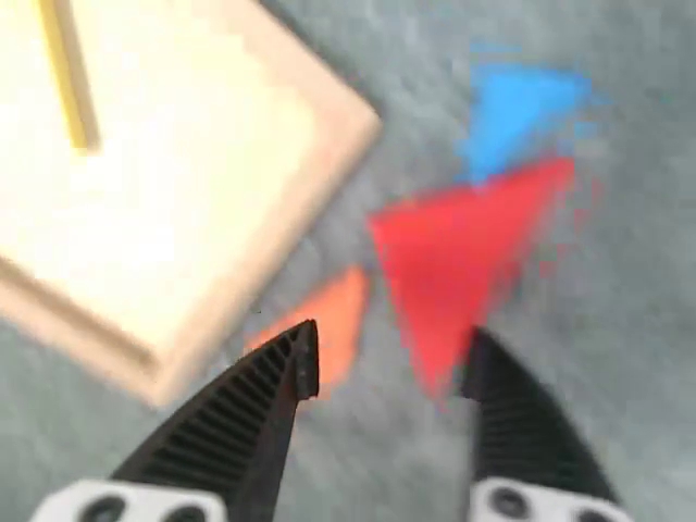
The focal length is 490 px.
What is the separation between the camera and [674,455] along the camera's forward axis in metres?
0.221

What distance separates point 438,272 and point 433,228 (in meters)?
0.016

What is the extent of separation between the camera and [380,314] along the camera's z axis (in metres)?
0.188

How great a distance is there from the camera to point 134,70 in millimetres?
149

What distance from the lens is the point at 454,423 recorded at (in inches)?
8.17

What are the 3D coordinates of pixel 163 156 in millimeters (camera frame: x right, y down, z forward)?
(-57, -32, 158)

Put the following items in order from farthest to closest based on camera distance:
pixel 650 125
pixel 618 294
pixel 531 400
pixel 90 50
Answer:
pixel 618 294, pixel 650 125, pixel 90 50, pixel 531 400

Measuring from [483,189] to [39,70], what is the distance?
144mm

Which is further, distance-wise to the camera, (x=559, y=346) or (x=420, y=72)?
(x=559, y=346)

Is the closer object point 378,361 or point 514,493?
point 514,493

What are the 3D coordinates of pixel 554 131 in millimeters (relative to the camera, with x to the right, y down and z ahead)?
(71, -42, 167)

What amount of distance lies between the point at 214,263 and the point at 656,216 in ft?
0.524

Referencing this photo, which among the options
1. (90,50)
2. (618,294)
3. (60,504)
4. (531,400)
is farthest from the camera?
(618,294)

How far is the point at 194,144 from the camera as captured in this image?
6.20 inches

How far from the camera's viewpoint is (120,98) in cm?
15.1

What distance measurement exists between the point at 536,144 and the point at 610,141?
1.06 inches

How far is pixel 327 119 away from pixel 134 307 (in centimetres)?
9.4

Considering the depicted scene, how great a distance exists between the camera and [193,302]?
0.172 m

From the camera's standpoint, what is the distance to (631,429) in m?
0.215

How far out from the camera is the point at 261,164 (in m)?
0.160

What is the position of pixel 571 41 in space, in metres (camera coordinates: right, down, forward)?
(0.073, -0.068, 0.159)

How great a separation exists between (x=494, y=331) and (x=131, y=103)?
0.152 metres

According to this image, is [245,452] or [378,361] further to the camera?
[378,361]
